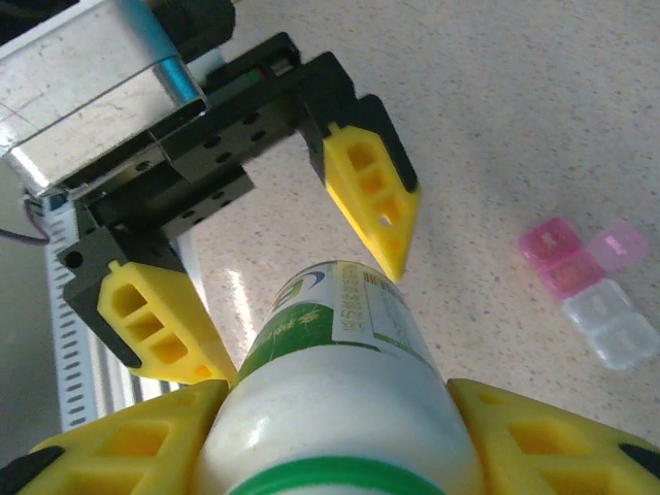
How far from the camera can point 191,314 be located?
16.3cm

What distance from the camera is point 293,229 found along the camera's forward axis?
0.388 metres

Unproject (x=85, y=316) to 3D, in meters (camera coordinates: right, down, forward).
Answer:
(-0.086, 0.022, 0.139)

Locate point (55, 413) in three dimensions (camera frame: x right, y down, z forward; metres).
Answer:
(-0.273, 0.160, 0.395)

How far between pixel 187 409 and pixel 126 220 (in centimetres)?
11.1

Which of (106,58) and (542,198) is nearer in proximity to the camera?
(106,58)

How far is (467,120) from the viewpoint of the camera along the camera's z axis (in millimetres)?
379

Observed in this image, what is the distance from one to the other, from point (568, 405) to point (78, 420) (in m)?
0.432

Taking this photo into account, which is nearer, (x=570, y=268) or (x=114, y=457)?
(x=114, y=457)

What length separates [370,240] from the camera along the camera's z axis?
0.521ft

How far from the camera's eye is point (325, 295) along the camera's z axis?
0.294 ft

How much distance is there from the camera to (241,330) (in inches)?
14.63

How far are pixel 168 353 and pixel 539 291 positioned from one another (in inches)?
11.37

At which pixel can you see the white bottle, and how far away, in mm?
[340, 340], 69 mm

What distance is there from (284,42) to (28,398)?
452 mm

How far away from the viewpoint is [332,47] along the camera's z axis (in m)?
0.437

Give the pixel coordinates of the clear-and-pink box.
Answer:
(593,288)

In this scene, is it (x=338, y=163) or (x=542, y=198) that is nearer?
(x=338, y=163)

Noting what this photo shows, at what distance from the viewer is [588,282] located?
0.299 metres
